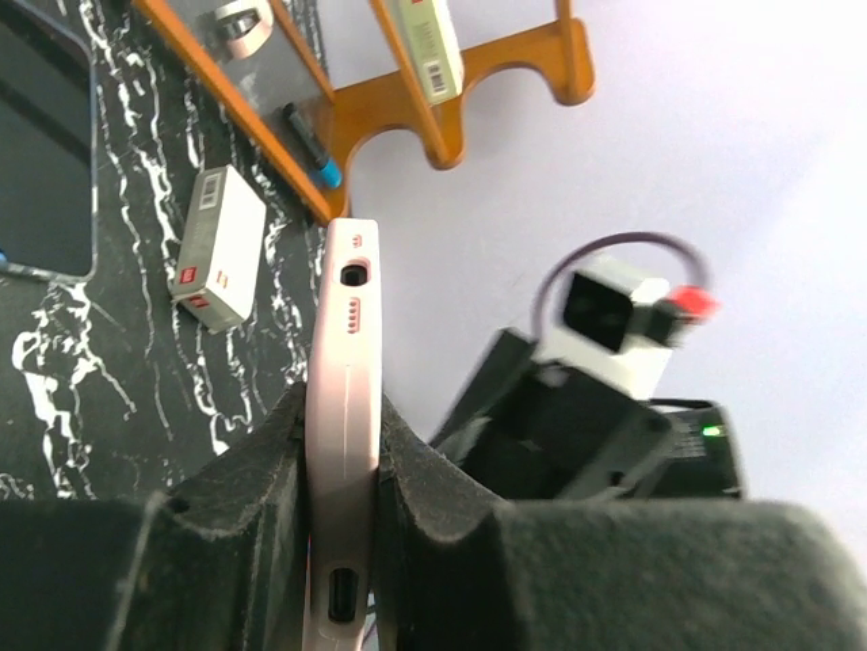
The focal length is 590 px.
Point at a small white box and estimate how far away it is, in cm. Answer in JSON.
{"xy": [216, 274], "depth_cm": 41.5}
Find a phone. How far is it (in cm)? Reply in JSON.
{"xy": [29, 75], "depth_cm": 31.6}
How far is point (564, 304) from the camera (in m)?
0.317
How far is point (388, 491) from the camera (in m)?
0.086
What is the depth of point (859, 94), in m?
0.598
